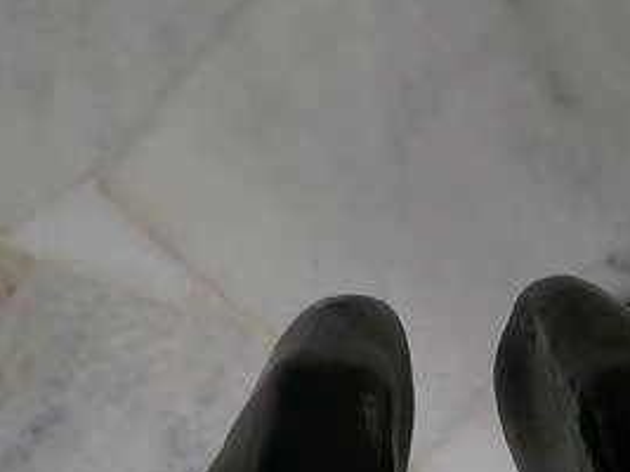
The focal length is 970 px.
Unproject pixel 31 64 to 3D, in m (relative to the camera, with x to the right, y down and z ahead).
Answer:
(-0.218, -0.132, 0.755)

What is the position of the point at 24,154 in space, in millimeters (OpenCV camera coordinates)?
(-222, -62, 751)

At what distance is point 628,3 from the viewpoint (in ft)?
2.118

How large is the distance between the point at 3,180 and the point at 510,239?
0.391 metres

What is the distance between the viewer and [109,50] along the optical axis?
73.9cm

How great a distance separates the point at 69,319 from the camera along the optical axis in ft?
2.408

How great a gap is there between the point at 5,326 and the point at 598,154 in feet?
1.512

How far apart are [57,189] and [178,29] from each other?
0.153 meters

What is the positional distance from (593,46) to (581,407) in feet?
2.043

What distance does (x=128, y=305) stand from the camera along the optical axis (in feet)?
2.371

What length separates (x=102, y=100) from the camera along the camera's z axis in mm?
738

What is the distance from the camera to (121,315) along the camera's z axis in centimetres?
72.4

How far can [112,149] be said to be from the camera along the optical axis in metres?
0.733

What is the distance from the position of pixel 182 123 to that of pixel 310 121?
9.8 centimetres

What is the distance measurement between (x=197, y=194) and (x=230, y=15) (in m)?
0.136

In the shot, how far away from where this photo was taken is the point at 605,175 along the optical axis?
642mm

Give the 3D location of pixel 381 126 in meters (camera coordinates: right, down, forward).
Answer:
(0.048, -0.078, 0.683)

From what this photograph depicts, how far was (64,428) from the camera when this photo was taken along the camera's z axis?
731mm
